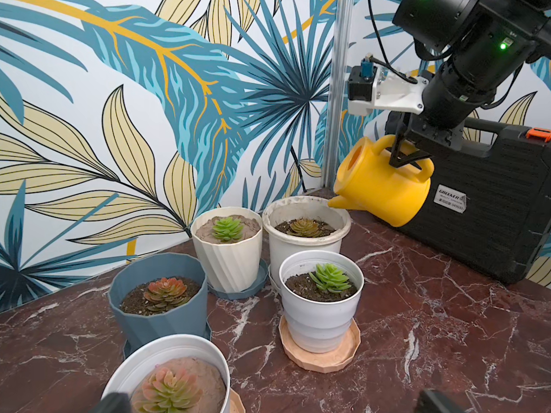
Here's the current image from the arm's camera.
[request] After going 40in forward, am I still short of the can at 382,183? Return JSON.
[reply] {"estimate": false}
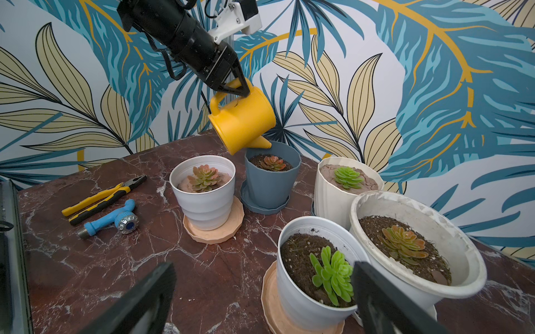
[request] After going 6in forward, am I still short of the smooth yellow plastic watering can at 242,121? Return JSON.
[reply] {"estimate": true}
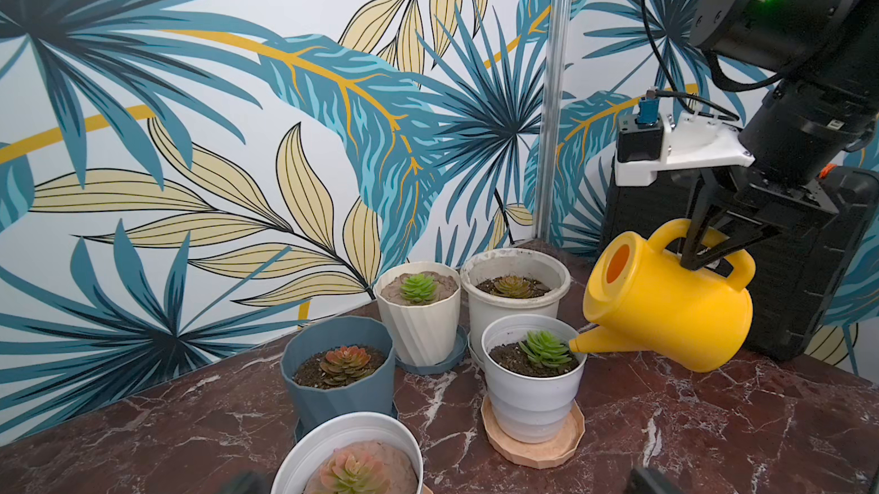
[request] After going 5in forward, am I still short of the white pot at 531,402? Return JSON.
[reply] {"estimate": true}
